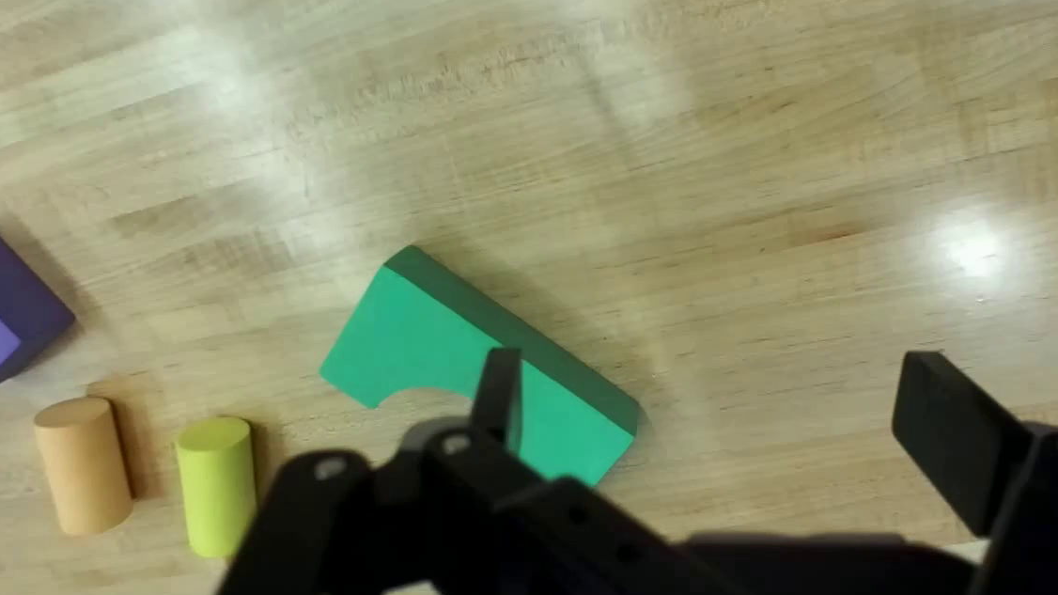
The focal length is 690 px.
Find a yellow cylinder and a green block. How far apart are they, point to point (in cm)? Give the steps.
Yellow cylinder: at (219, 487), depth ≈ 40.1 cm
Green block: at (434, 336), depth ≈ 34.5 cm
Gap in the image plane ≈ 16.5 cm
Depth gap = 40.1 − 34.5 = 5.6 cm
Total distance = √(gap in the image plane² + depth gap²) = √(16.5² + 5.6²) = 17.4 cm
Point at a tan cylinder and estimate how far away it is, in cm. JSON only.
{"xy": [84, 474], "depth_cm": 41.5}
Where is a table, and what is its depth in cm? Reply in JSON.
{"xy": [782, 204], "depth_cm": 33.5}
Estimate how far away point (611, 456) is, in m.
0.35
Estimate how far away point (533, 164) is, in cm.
34.6
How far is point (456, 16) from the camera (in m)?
0.33
